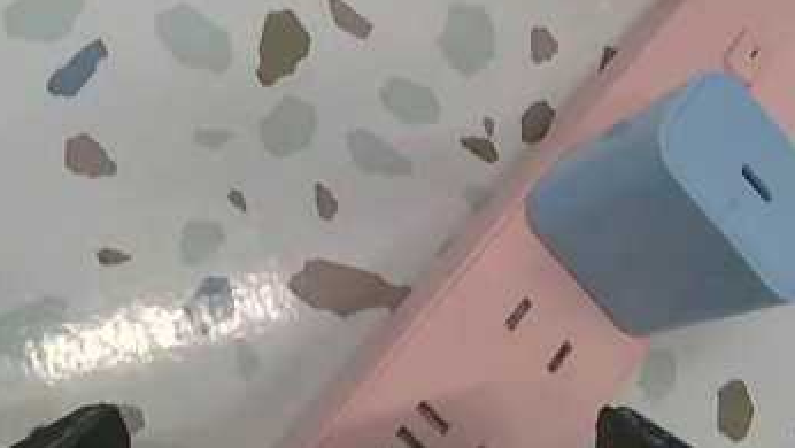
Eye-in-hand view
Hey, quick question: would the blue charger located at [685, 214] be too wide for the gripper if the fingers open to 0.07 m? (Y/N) N
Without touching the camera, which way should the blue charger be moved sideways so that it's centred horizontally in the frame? left
